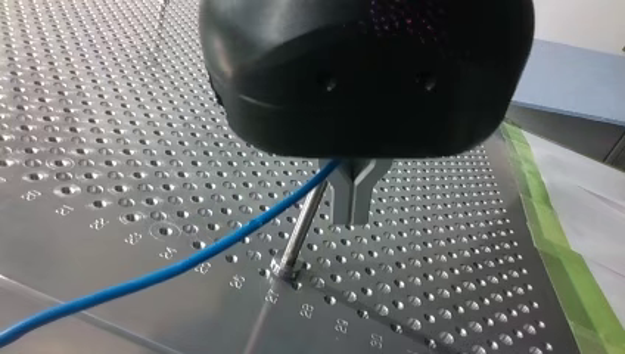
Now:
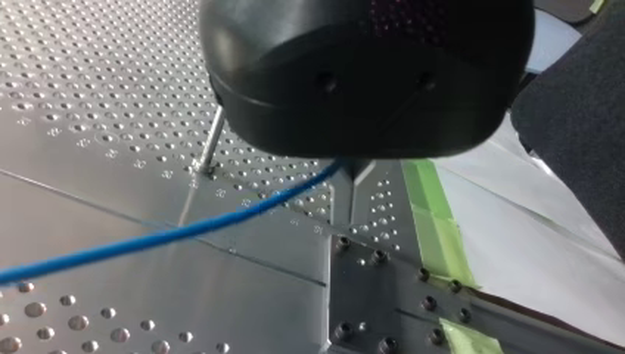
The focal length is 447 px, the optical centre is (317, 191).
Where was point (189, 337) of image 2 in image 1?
out of view
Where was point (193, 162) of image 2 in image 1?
[272, 264]
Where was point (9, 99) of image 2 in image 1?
[54, 182]
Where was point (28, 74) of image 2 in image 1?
[85, 150]
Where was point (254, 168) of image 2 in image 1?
[350, 270]
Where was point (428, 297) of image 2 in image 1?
out of view
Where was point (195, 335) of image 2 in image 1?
out of view
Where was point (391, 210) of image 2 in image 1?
[544, 332]
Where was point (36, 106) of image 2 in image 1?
[84, 191]
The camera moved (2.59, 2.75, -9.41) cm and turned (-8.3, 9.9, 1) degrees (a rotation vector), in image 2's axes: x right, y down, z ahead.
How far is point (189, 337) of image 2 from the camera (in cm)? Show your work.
Same point in image 1: out of view, so can't triangulate
Estimated depth ≈ 23.2 cm
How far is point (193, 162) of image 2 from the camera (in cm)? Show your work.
Same point in image 1: (272, 264)
Lens distortion: small
With the camera's turn undone = (272, 264) rotated by (8.3, -9.9, -1) degrees = (194, 201)
Parallax in y = 201 − 162 = 39 px
Pixels from centre = 201 − 191 = 10 px
Depth = (focal length × move down − pixels from centre × move ahead) / parallax = (447 × 2.75 − 10 × (-9.41)) / 39 = (1229.25 − (-94.1)) / 39 = 1323.35 / 39 = 33.9 cm
